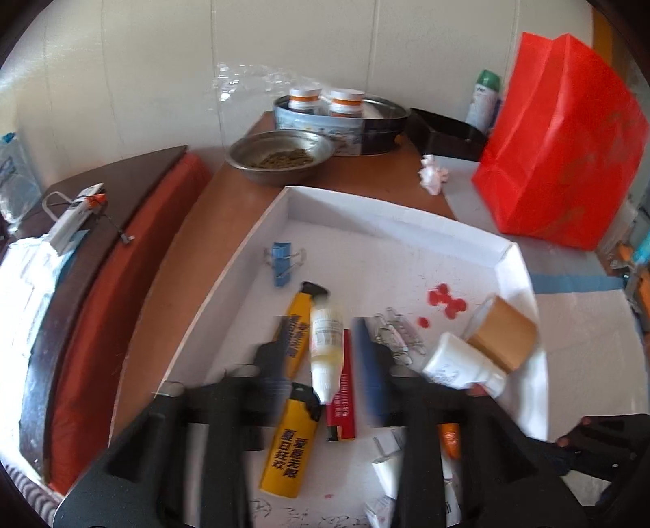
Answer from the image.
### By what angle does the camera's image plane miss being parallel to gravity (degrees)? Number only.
49

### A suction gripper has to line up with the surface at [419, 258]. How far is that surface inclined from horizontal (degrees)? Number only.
1

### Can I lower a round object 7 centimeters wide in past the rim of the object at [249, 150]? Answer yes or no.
yes

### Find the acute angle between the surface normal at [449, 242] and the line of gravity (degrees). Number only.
82

